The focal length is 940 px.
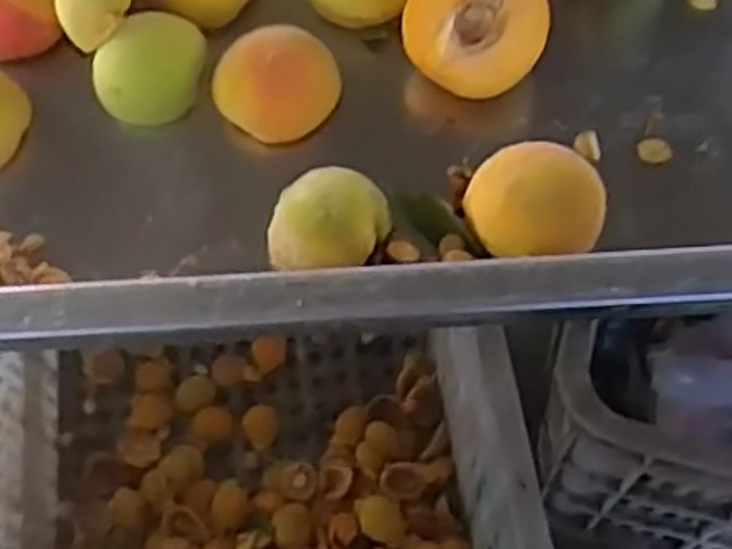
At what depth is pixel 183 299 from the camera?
0.353m

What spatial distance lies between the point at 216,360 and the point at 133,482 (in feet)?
0.396

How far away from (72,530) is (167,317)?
1.541 ft

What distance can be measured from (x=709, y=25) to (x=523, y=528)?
0.265 metres

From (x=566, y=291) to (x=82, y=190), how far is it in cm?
22.7

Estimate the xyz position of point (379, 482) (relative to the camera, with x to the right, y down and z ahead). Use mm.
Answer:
(11, 161, 731)

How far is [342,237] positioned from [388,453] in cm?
40.0

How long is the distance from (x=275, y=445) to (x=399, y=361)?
0.124 meters

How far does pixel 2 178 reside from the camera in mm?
436

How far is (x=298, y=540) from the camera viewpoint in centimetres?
71.2

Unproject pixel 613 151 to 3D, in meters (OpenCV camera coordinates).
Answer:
(0.111, -0.055, 0.422)

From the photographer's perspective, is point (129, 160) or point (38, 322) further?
point (129, 160)

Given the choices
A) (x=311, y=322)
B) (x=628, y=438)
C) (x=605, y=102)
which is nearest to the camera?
(x=311, y=322)

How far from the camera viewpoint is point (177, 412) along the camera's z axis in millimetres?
790

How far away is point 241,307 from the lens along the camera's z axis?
350 millimetres

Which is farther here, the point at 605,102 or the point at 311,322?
the point at 605,102

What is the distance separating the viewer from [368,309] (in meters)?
0.349

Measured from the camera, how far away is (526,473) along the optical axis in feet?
1.627

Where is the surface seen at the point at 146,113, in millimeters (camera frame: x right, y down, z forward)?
(-103, -76, 442)

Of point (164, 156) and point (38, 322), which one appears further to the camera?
point (164, 156)

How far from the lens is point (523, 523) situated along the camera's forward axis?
488 mm

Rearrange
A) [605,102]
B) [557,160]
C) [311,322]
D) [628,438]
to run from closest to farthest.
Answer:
1. [311,322]
2. [557,160]
3. [605,102]
4. [628,438]

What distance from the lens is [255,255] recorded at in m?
0.413
